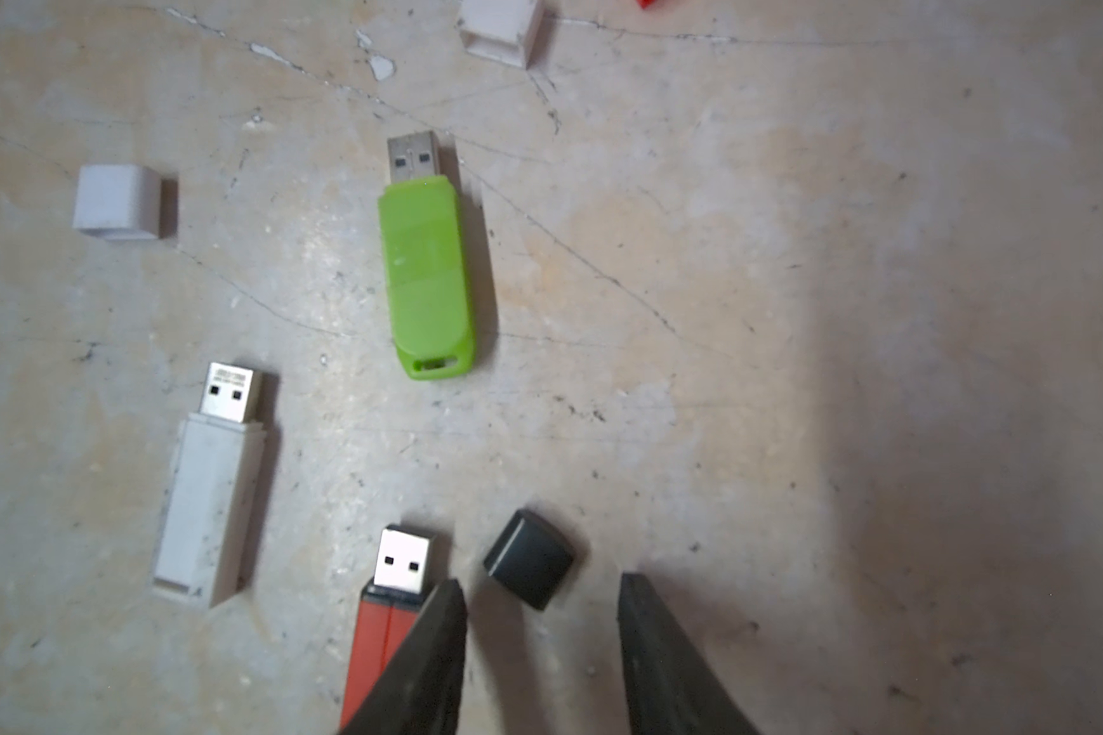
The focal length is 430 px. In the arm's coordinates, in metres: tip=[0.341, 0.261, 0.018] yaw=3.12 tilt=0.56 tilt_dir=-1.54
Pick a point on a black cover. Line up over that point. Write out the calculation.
Black cover: pixel (530, 567)
Where the gripper would land: (540, 608)
Offset right in the image: about -0.002 m
Offset up in the image: about 0.008 m
Image right, in the arm's axes = (cos(yaw), sin(yaw)) = (cos(3.12), sin(3.12)) = (-1.000, 0.022)
Image up, in the arm's axes = (-sin(yaw), cos(yaw)) = (-0.022, -1.000)
Move = offset right * image right + offset up * image up = -0.002 * (-1.000, 0.022) + 0.008 * (-0.022, -1.000) = (0.002, -0.008) m
Goal = tip + move = (0.341, 0.261) + (0.002, -0.008) = (0.343, 0.253) m
Distance to move = sqrt(0.002^2 + (-0.008)^2) = 0.008 m
Lined up before moving (within 0.02 m)? 0.008 < 0.02, so yes
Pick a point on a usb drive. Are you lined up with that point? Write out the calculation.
Usb drive: pixel (382, 629)
Where the gripper would land: (540, 608)
Offset right in the image: about -0.036 m
Offset up in the image: about -0.005 m
Image right, in the arm's axes = (cos(yaw), sin(yaw)) = (cos(3.12), sin(3.12)) = (-1.000, 0.022)
Image up, in the arm's axes = (-sin(yaw), cos(yaw)) = (-0.022, -1.000)
Move = offset right * image right + offset up * image up = -0.036 * (-1.000, 0.022) + (-0.005) * (-0.022, -1.000) = (0.036, 0.004) m
Goal = tip + move = (0.341, 0.261) + (0.036, 0.004) = (0.377, 0.265) m
Distance to move = sqrt(0.036^2 + 0.004^2) = 0.036 m
Lined up (within 0.02 m)? 0.036 >= 0.02, so no
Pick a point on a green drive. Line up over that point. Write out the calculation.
Green drive: pixel (428, 274)
Where the gripper would land: (540, 608)
Offset right in the image: about -0.028 m
Offset up in the image: about 0.071 m
Image right, in the arm's axes = (cos(yaw), sin(yaw)) = (cos(3.12), sin(3.12)) = (-1.000, 0.022)
Image up, in the arm's axes = (-sin(yaw), cos(yaw)) = (-0.022, -1.000)
Move = offset right * image right + offset up * image up = -0.028 * (-1.000, 0.022) + 0.071 * (-0.022, -1.000) = (0.026, -0.072) m
Goal = tip + move = (0.341, 0.261) + (0.026, -0.072) = (0.367, 0.189) m
Distance to move = sqrt(0.026^2 + (-0.072)^2) = 0.077 m
Lined up before moving (within 0.02 m)? 0.077 >= 0.02, so no
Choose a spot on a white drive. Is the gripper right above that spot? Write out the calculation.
White drive: pixel (210, 503)
Where the gripper would land: (540, 608)
Offset right in the image: about -0.079 m
Offset up in the image: about 0.020 m
Image right, in the arm's axes = (cos(yaw), sin(yaw)) = (cos(3.12), sin(3.12)) = (-1.000, 0.022)
Image up, in the arm's axes = (-sin(yaw), cos(yaw)) = (-0.022, -1.000)
Move = offset right * image right + offset up * image up = -0.079 * (-1.000, 0.022) + 0.020 * (-0.022, -1.000) = (0.079, -0.022) m
Goal = tip + move = (0.341, 0.261) + (0.079, -0.022) = (0.420, 0.239) m
Distance to move = sqrt(0.079^2 + (-0.022)^2) = 0.082 m
Lined up (within 0.02 m)? 0.082 >= 0.02, so no
